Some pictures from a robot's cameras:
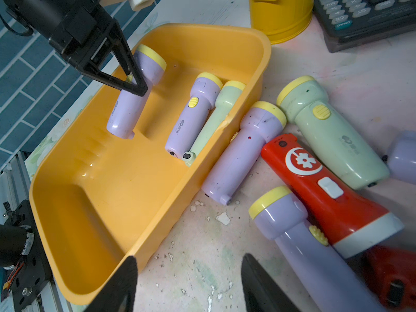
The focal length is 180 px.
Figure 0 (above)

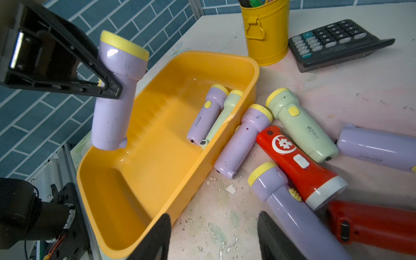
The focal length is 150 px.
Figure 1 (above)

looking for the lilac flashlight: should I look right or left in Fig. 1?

left

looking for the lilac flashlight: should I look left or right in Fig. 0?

left

